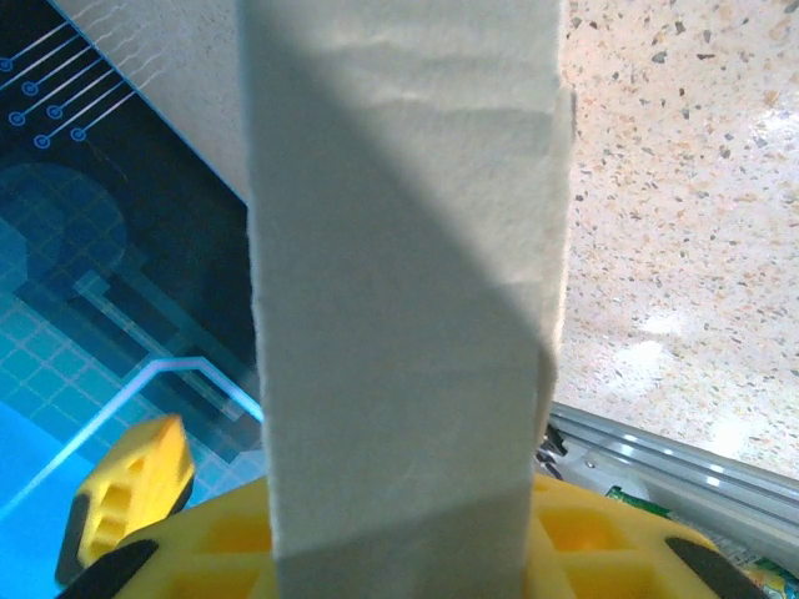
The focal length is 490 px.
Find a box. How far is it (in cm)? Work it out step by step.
Pixel: (400, 275)
Endpoints: (254, 299), (561, 299)
Span in pixels = 561 - 254 = 307 px
Physical span ≈ 3.4 cm
Distance from the camera = focal length × physical span / span in pixels = 490 × 3.4 / 307 = 5.4 cm
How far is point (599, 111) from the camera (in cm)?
16.2
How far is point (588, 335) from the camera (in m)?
0.284
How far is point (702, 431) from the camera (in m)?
0.275
